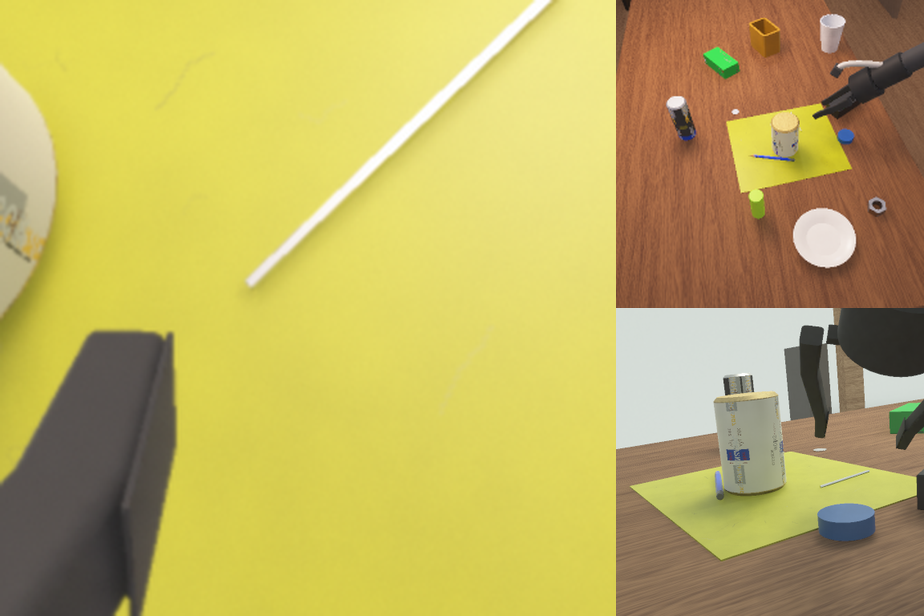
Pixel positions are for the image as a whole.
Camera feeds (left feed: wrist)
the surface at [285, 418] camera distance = 0.194 metres
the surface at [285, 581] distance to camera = 0.186 metres
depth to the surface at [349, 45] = 0.213 metres
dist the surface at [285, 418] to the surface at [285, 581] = 0.028 metres
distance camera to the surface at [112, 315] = 0.207 metres
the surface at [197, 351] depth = 0.201 metres
